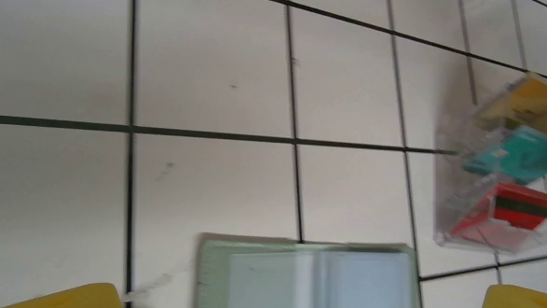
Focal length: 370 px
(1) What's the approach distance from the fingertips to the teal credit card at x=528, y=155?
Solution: Looks like 18.7 cm.
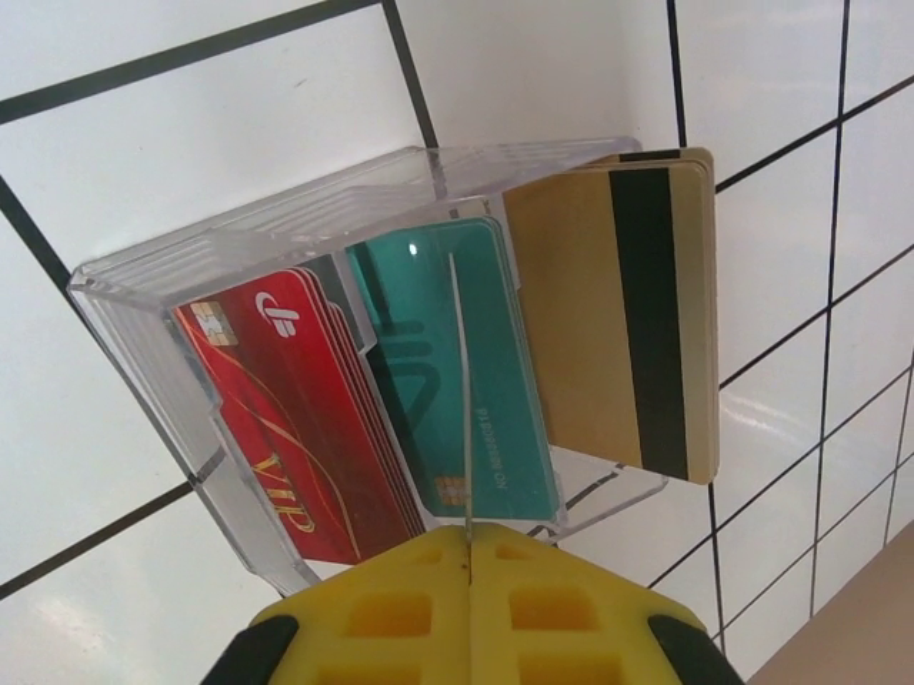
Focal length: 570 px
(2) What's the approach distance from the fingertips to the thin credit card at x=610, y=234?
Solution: Looks like 5.5 cm.
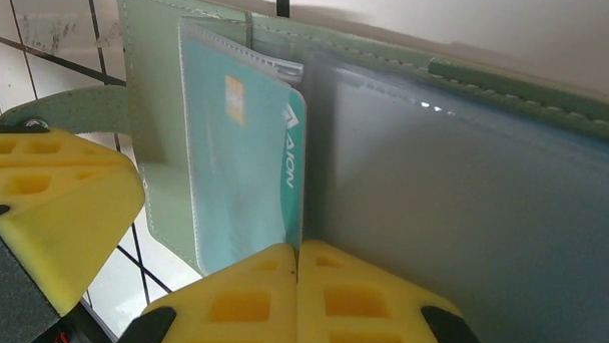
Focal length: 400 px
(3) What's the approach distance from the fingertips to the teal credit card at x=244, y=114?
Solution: Looks like 1.8 cm.
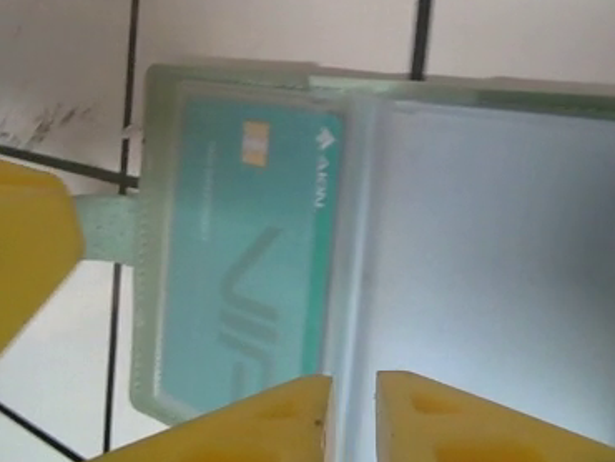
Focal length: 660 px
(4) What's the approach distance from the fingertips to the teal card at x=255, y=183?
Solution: Looks like 8.2 cm.
